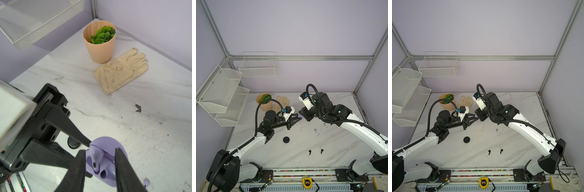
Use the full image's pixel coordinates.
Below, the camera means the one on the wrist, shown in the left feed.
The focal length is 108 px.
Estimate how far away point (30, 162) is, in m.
0.110
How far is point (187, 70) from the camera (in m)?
0.459
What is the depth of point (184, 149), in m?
0.344
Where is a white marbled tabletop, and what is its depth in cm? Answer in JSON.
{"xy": [163, 133], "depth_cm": 36.9}
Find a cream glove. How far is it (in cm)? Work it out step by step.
Pixel: (120, 71)
Edge pixels: (99, 83), (145, 57)
Size in pixels = √((145 - 99)² + (83 - 57)²) = 53 px
Physical size ≈ 24.4 cm
Depth = focal length × physical size / size in pixels = 108 × 24.4 / 53 = 49.7 cm
